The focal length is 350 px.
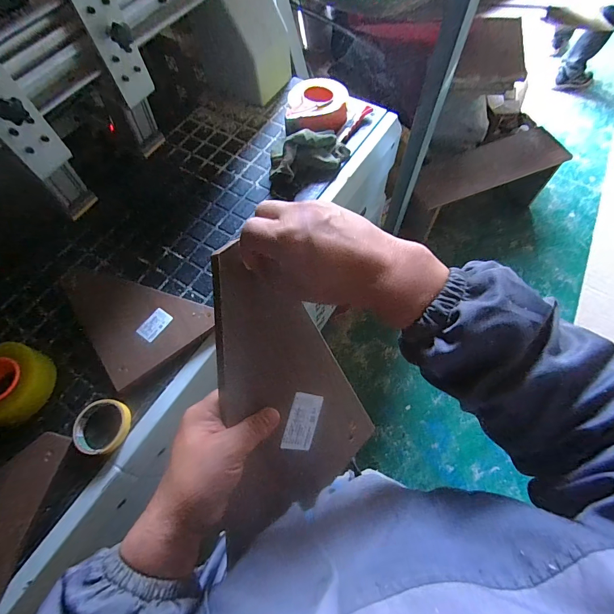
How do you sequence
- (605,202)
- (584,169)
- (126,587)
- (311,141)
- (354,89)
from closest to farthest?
(126,587)
(311,141)
(605,202)
(354,89)
(584,169)

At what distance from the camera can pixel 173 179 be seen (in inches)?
33.98

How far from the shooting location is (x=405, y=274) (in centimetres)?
26.4

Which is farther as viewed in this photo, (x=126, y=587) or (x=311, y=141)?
(x=311, y=141)

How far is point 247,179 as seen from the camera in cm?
84.8

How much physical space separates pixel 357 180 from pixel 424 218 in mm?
828

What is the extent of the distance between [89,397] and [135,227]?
0.389m

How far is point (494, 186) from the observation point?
68.64 inches

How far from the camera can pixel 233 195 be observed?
828 mm

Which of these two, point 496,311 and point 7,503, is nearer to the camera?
point 496,311

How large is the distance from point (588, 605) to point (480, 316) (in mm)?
157

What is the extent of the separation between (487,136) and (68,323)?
1.833 m

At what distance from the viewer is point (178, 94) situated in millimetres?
1001

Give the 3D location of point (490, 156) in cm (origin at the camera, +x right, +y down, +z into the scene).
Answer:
(88.9, -73.2, 169.3)

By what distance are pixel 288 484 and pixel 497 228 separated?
5.812ft

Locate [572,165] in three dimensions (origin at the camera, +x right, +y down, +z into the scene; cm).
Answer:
(152.6, -81.2, 199.9)

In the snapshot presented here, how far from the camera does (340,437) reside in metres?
0.425

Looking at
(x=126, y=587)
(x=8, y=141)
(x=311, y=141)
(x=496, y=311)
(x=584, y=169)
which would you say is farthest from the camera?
(x=584, y=169)

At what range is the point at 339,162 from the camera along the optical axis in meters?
0.837

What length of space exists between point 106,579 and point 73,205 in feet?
2.242

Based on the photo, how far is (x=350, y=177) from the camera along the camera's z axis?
0.846 meters

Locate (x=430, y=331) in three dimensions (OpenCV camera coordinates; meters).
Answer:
(0.092, 0.018, 0.260)

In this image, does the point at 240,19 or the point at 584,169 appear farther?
the point at 584,169
